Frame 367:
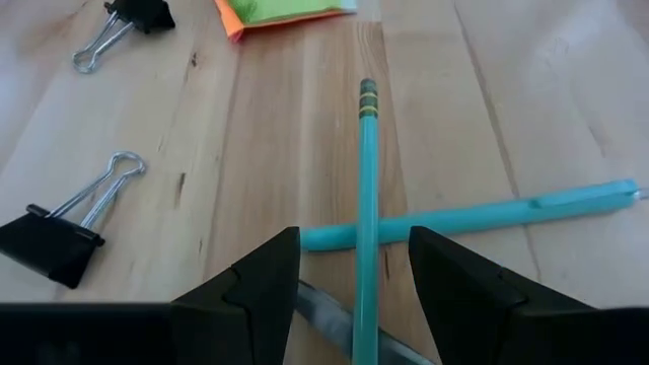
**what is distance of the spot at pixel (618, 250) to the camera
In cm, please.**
12.1 centimeters

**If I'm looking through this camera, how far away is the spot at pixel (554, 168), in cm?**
13.9 centimeters

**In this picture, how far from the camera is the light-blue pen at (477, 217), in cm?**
12.3 centimeters

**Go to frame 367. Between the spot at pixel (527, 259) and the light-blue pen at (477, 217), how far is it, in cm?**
2.4 centimeters

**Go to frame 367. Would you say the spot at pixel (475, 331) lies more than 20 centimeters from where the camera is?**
nope

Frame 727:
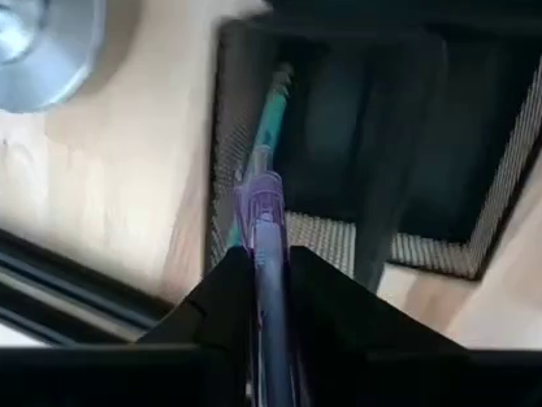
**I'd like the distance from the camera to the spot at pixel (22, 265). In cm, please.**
28.2 centimeters

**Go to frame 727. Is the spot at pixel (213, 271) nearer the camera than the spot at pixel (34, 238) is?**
yep

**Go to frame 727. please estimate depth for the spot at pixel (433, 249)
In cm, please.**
22.5 centimeters

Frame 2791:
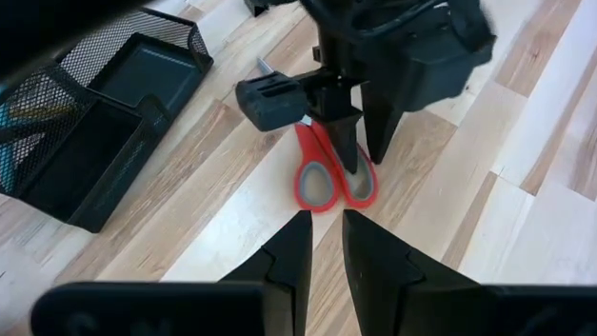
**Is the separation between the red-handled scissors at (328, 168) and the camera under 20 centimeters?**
nope

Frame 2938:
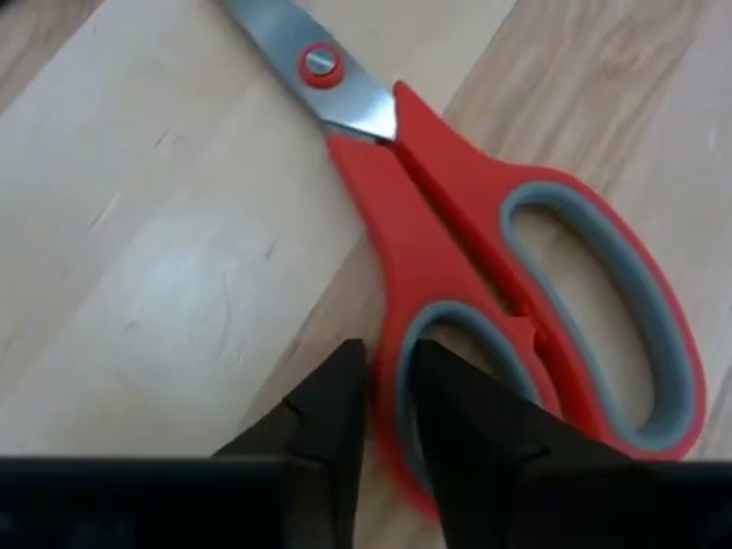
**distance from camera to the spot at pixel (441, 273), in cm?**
9.0 centimeters

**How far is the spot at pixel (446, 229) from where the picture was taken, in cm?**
9.4 centimeters

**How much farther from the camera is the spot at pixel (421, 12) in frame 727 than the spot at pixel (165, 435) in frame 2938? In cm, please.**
9.0 centimeters

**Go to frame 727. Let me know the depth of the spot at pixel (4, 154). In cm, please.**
25.9 centimeters

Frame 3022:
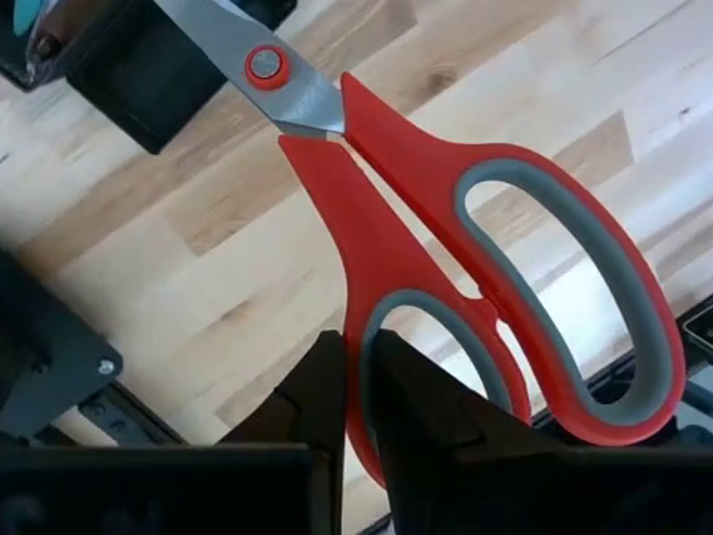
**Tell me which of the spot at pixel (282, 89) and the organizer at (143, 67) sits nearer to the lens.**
the spot at pixel (282, 89)

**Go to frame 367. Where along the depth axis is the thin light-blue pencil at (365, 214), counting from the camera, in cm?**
12.4 centimeters

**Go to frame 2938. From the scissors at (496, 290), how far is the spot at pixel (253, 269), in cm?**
4.6 centimeters

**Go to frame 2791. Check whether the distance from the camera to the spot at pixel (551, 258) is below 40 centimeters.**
yep

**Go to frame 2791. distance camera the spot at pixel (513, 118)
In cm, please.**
30.8 centimeters

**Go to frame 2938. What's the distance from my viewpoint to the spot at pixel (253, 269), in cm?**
9.2 centimeters

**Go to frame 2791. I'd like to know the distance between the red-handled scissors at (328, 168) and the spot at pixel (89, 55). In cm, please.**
26.5 centimeters

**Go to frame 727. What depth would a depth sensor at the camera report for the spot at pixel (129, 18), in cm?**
20.3 centimeters

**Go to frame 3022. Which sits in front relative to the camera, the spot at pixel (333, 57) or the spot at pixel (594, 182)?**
the spot at pixel (333, 57)

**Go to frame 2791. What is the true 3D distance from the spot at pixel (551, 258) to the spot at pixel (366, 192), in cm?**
16.2 centimeters

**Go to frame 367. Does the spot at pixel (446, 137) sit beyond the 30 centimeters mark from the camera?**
nope

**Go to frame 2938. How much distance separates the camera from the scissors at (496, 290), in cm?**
9.4 centimeters

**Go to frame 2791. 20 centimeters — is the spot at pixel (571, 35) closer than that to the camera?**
nope

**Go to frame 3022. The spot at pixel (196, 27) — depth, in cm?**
10.1 centimeters

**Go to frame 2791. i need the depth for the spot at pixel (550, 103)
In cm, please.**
31.5 centimeters

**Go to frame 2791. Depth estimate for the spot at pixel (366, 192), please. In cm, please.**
27.8 centimeters

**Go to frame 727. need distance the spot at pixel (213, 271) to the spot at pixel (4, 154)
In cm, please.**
24.0 centimeters

